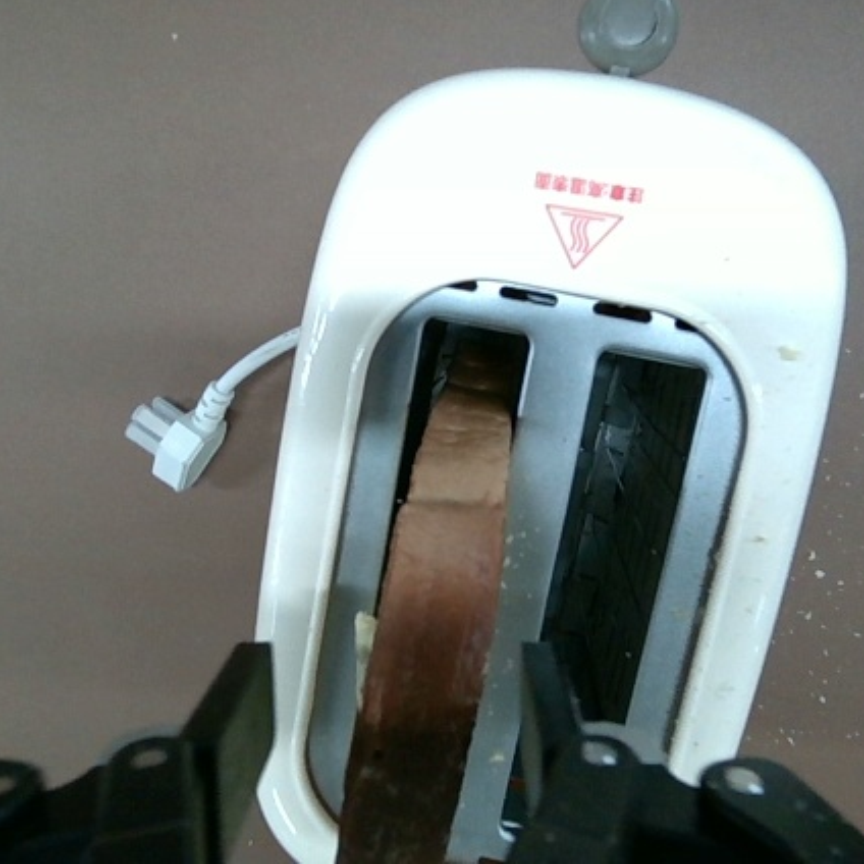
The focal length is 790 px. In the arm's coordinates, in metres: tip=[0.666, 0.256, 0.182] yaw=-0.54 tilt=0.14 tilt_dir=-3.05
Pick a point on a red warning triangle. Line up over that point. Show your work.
Red warning triangle: pixel (581, 227)
Going straight down, the gripper lands at: (395, 682)
Error right in the picture ≈ 0.039 m
Error up in the picture ≈ 0.094 m
Picture right, in the arm's axes = (cos(yaw), sin(yaw)) = (cos(-0.54), sin(-0.54)) = (0.858, -0.514)
Picture up, in the arm's axes = (-sin(yaw), cos(yaw)) = (0.514, 0.858)
Move = error right × picture right + error up × picture up = 0.039 × (0.858, -0.514) + 0.094 × (0.514, 0.858) = (0.082, 0.061) m
New position = tip + move = (0.666, 0.256) + (0.082, 0.061) = (0.748, 0.317) m
Distance to move = √(0.082² + 0.061²) = 0.102 m
Lined up before the move (within 0.02 m)? 0.102 ≥ 0.02, so no
